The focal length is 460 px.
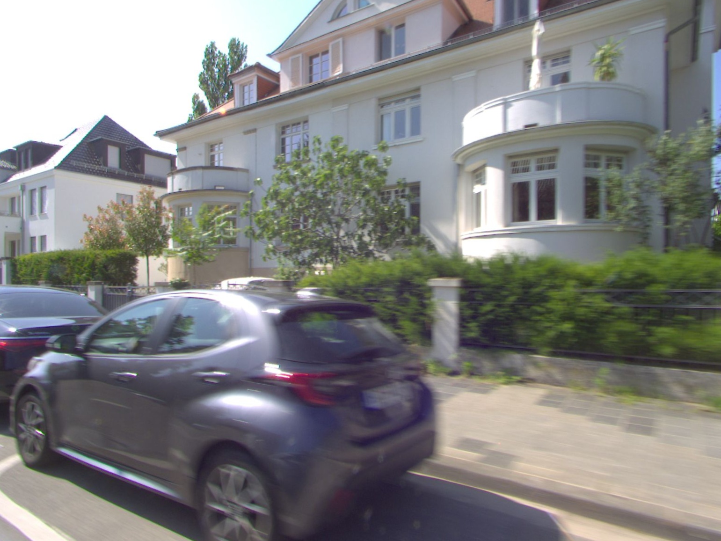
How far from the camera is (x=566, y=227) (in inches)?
433

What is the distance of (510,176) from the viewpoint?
39.5 feet

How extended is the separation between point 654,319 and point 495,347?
202cm

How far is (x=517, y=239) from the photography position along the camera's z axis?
1158cm

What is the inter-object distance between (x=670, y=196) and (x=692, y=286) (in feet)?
15.7

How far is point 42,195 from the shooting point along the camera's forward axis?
29323 mm

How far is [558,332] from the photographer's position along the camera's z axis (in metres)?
6.10

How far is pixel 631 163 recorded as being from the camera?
11.4 m

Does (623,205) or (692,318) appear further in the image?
(623,205)

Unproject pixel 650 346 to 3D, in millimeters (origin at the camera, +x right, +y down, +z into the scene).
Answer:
(3572, 896, 5651)

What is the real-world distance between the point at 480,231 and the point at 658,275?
7.59m

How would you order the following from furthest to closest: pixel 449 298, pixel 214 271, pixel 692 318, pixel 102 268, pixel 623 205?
pixel 214 271, pixel 102 268, pixel 623 205, pixel 449 298, pixel 692 318

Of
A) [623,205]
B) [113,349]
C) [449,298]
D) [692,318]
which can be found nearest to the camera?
[113,349]

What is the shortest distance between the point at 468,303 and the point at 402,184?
27.5 feet

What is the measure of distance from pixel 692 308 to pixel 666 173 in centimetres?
489

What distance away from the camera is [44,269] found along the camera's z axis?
15.4 metres

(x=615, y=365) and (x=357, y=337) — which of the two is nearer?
(x=357, y=337)

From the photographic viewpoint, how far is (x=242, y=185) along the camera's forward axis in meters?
19.4

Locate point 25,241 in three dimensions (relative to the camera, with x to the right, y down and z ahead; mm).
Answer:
(-22141, -1861, 30323)

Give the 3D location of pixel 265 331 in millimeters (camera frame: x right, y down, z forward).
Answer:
(-556, 344, 2673)

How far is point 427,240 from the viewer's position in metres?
14.9

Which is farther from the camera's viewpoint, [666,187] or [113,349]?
[666,187]

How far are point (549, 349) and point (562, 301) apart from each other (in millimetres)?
667
